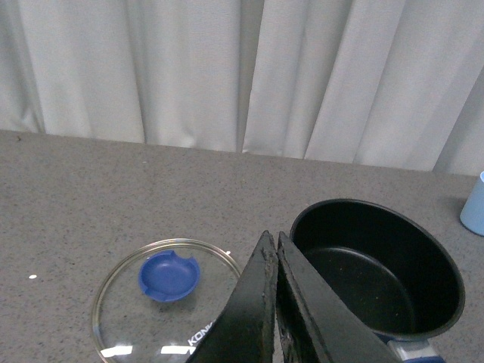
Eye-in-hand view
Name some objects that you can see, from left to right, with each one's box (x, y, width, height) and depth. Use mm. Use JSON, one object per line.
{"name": "glass pot lid", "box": [91, 238, 149, 125], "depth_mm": 310}
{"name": "black cooking pot", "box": [290, 200, 175, 142], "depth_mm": 385}
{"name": "light blue cup", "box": [460, 172, 24, 64], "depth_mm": 471}

